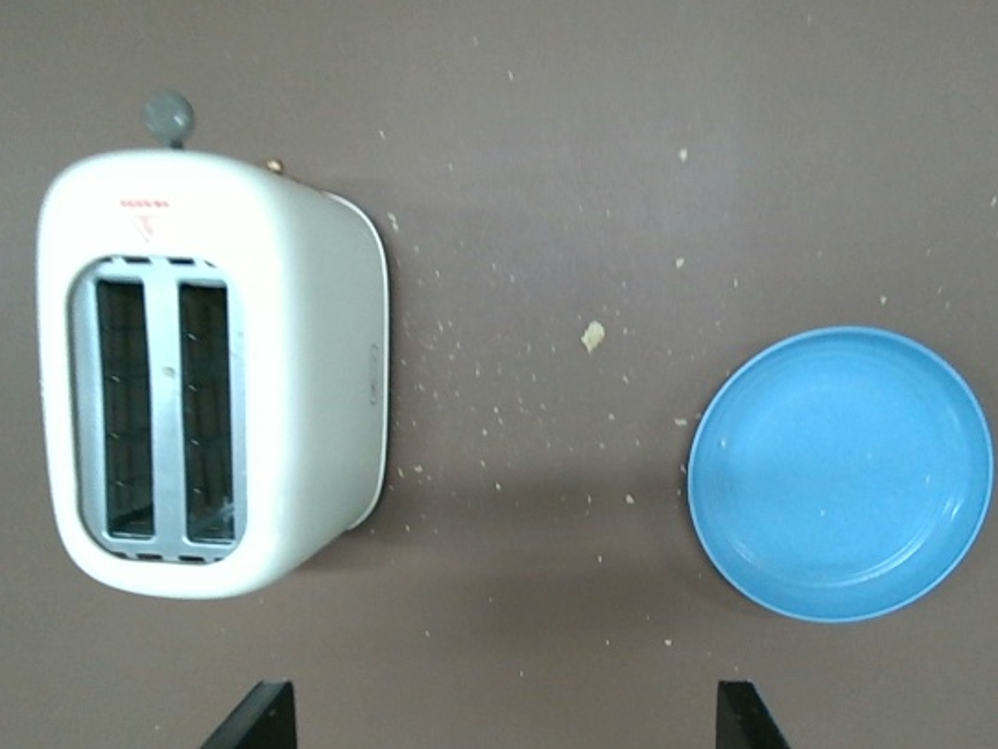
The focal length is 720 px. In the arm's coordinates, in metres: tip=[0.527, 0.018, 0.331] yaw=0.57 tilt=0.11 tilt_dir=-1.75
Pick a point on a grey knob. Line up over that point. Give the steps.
Grey knob: pixel (168, 109)
Where the gripper would land: (575, 434)
Offset right in the image ≈ -0.184 m
Offset up in the image ≈ 0.186 m
Image right, in the arm's axes = (cos(yaw), sin(yaw)) = (cos(0.57), sin(0.57)) = (0.842, 0.540)
Image up, in the arm's axes = (-sin(yaw), cos(yaw)) = (-0.540, 0.842)
Move = offset right · image right + offset up · image up = -0.184 · (0.842, 0.540) + 0.186 · (-0.540, 0.842) = (-0.255, 0.057) m
New position = tip + move = (0.527, 0.018) + (-0.255, 0.057) = (0.272, 0.075) m
Distance to move = √((-0.255)² + 0.057²) = 0.261 m
Lined up to begin with (within 0.02 m)? 0.261 ≥ 0.02, so no
